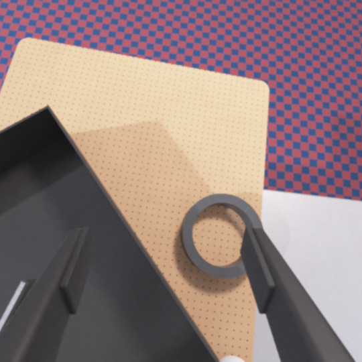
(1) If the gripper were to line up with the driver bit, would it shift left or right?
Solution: left
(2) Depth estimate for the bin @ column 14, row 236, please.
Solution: approx. 0.300 m
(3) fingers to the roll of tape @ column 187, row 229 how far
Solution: approx. 0.200 m
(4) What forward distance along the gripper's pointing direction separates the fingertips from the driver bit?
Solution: approx. 0.084 m
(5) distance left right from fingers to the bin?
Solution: left 0.183 m
